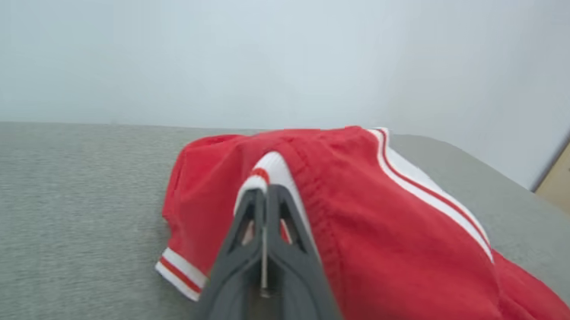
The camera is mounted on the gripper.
Q1. how much deeper in the frame is pixel (510, 135) than pixel (401, 319)
[centimetres] Format: JSON
A1. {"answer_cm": 85.9}

Q2. Please report how much more distance separates the camera from pixel (545, 82) than from pixel (129, 160). [centimetres] Format: JSON
A2. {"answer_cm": 64.9}

Q3. Distance of pixel (7, 83) from the lens, in centimetres? Format: JSON
A3. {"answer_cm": 42.1}

